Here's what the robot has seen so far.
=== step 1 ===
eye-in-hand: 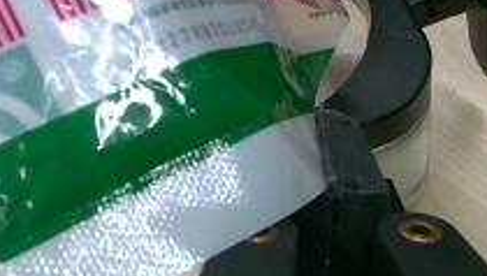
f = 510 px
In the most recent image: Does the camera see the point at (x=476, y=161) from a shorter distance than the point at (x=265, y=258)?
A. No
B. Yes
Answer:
A. No
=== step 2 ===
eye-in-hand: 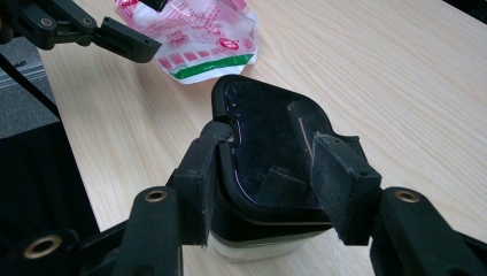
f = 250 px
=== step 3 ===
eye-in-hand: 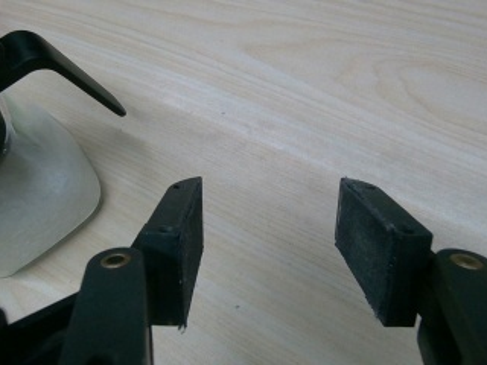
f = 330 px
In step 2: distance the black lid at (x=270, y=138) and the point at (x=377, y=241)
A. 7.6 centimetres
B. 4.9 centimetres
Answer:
A. 7.6 centimetres
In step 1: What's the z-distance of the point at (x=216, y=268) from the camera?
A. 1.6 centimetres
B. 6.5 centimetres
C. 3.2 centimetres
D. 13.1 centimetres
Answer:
B. 6.5 centimetres
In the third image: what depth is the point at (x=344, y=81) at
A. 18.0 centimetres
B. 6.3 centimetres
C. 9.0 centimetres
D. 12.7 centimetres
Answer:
A. 18.0 centimetres
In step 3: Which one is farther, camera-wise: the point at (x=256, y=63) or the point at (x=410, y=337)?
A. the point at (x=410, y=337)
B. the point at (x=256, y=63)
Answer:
B. the point at (x=256, y=63)
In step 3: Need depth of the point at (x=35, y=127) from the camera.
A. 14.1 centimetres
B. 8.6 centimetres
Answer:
A. 14.1 centimetres
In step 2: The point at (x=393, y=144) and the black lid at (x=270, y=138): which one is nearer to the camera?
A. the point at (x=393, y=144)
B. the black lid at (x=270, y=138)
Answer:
B. the black lid at (x=270, y=138)
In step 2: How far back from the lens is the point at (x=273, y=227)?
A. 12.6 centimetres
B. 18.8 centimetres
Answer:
A. 12.6 centimetres
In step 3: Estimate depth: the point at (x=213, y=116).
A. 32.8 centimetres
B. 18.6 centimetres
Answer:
B. 18.6 centimetres
